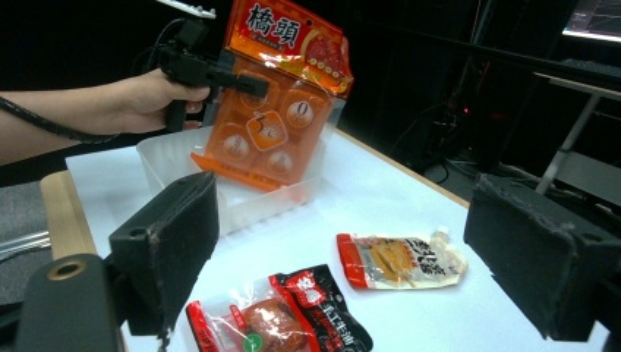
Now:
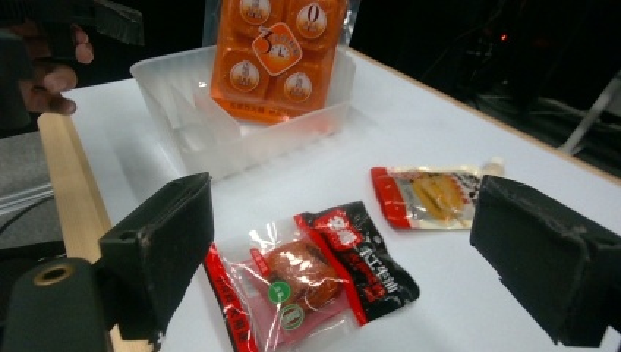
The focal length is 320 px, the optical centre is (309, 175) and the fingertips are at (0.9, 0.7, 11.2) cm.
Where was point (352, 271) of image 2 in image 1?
[316, 325]
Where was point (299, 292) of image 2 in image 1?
[269, 344]
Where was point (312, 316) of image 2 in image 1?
out of view
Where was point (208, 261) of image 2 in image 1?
[193, 316]
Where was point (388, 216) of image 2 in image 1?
[349, 277]
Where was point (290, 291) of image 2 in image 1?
[262, 342]
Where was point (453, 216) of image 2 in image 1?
[404, 278]
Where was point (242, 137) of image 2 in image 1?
[227, 208]
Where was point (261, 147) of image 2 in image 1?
[243, 213]
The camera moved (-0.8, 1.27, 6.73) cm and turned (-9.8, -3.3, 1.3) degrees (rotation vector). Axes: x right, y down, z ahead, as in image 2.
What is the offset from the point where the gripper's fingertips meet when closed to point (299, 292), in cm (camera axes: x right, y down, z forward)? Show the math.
In image 1: (269, 344)
Lens distortion: small, but the shift is too small to rely on once the turn is undone
Depth ≈ 23.3 cm
Right of the camera = (x - centre x) * depth / focal length = (299 - 309) * 23.3 / 320 = -0.7 cm
Down from the camera = (y - centre y) * depth / focal length = (292 - 175) * 23.3 / 320 = 8.5 cm
Offset = (right, down, depth) - fingertips = (-0.7, 8.5, 23.3) - (0.9, 0.7, 11.2) = (-1.6, 7.8, 12.1) cm
Between the fingers? no
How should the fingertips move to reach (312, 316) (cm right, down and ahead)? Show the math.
In image 1: out of view, so can't triangulate
Depth ≈ 23.1 cm
Right of the camera = (x - centre x) * depth / focal length = (312 - 309) * 23.1 / 320 = 0.2 cm
Down from the camera = (y - centre y) * depth / focal length = (316 - 175) * 23.1 / 320 = 10.2 cm
Offset = (right, down, depth) - fingertips = (0.2, 10.2, 23.1) - (0.9, 0.7, 11.2) = (-0.7, 9.5, 11.9) cm
Between the fingers? no
